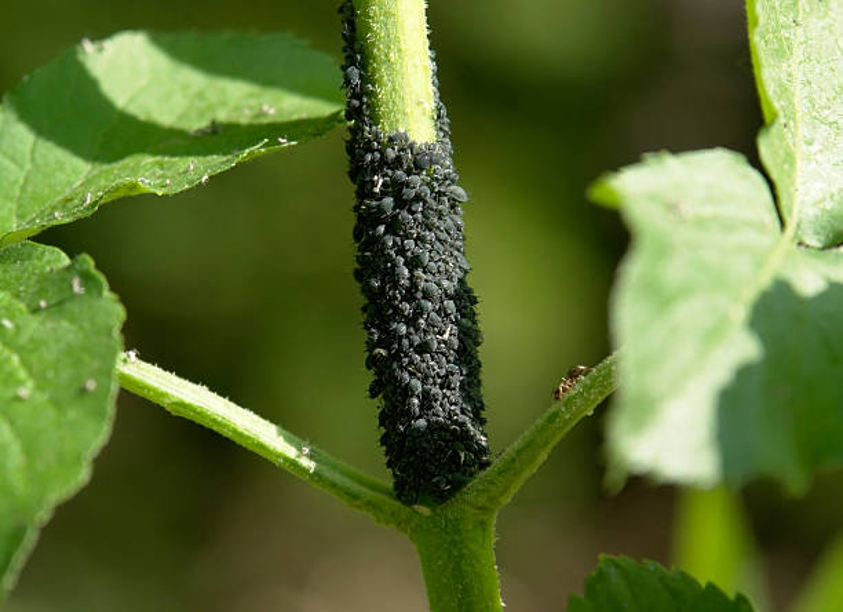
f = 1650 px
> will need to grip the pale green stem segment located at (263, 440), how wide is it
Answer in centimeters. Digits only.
0.4
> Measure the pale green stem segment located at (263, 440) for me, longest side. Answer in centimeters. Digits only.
3.6
